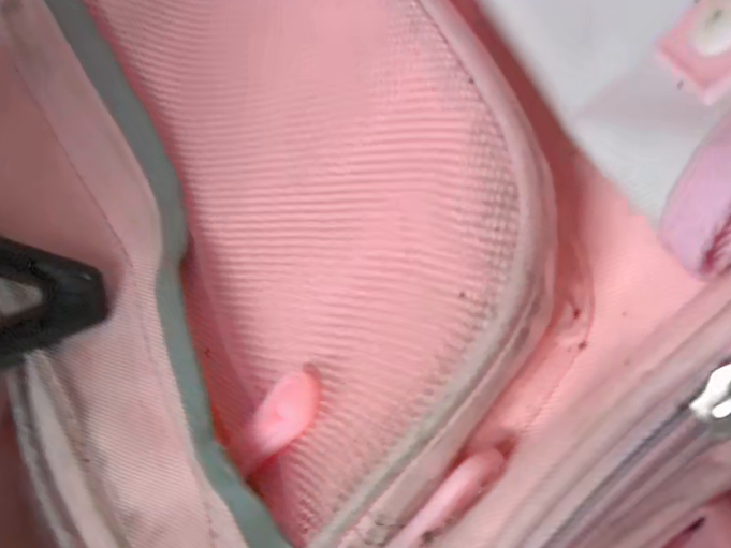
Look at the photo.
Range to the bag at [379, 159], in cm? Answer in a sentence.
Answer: The bag at [379, 159] sits about 18.8 centimeters away.
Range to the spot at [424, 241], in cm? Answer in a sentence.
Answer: The spot at [424, 241] sits about 16.4 centimeters away.
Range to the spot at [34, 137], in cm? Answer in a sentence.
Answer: The spot at [34, 137] sits about 27.6 centimeters away.
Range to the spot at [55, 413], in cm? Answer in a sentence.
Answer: The spot at [55, 413] sits about 23.5 centimeters away.
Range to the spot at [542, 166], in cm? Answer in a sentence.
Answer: The spot at [542, 166] sits about 14.5 centimeters away.
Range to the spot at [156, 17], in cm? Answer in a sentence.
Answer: The spot at [156, 17] sits about 28.1 centimeters away.
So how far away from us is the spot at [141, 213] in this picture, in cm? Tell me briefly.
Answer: Roughly 25.1 centimeters.
